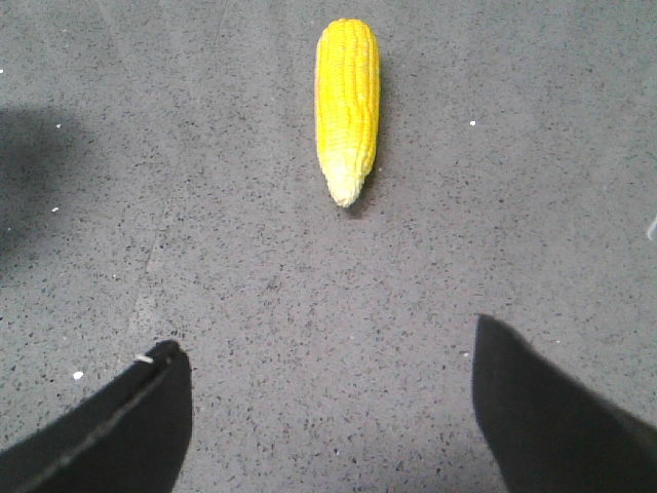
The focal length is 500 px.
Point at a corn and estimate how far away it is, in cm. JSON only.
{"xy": [347, 82], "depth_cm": 36.6}
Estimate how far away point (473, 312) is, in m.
0.302
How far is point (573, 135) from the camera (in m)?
0.388
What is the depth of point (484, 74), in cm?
43.7
